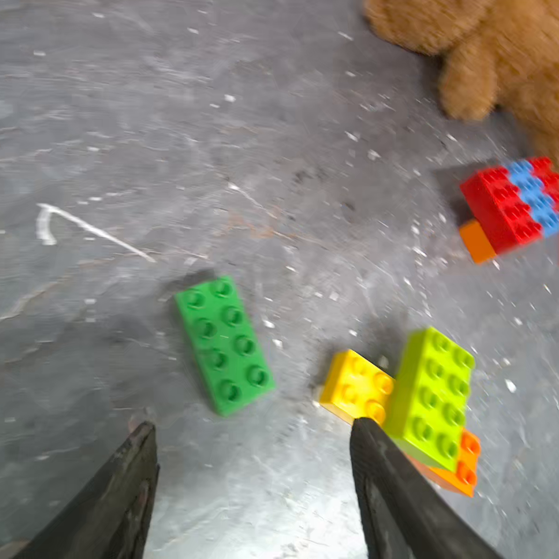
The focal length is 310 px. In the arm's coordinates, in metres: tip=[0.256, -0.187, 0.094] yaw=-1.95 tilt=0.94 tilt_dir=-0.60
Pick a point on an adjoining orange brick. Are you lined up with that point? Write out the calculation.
Adjoining orange brick: at (358, 387)
Spot straight below the gripper: (213, 434)
Offset right in the image ≈ 0.078 m
Offset up in the image ≈ 0.023 m
Image right, in the arm's axes = (cos(yaw), sin(yaw)) = (cos(-1.95), sin(-1.95)) = (-0.370, -0.929)
Image up, in the arm's axes = (-sin(yaw), cos(yaw)) = (0.929, -0.370)
Move = offset right × image right + offset up × image up = 0.078 × (-0.370, -0.929) + 0.023 × (0.929, -0.370) = (-0.007, -0.081) m
Target = tip + move = (0.256, -0.187) + (-0.007, -0.081) = (0.249, -0.268) m
Distance to move = √((-0.007)² + (-0.081)²) = 0.081 m
Lined up (within 0.02 m)? 0.081 ≥ 0.02, so no
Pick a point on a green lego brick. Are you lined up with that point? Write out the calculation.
Green lego brick: at (231, 364)
Spot straight below the gripper: (213, 434)
Offset right in the image ≈ 0.004 m
Offset up in the image ≈ 0.031 m
Image right, in the arm's axes = (cos(yaw), sin(yaw)) = (cos(-1.95), sin(-1.95)) = (-0.370, -0.929)
Image up, in the arm's axes = (-sin(yaw), cos(yaw)) = (0.929, -0.370)
Move = offset right × image right + offset up × image up = 0.004 × (-0.370, -0.929) + 0.031 × (0.929, -0.370) = (0.027, -0.015) m
Target = tip + move = (0.256, -0.187) + (0.027, -0.015) = (0.283, -0.202) m
Distance to move = √(0.027² + (-0.015)²) = 0.031 m
Lined up (within 0.02 m)? 0.031 ≥ 0.02, so no
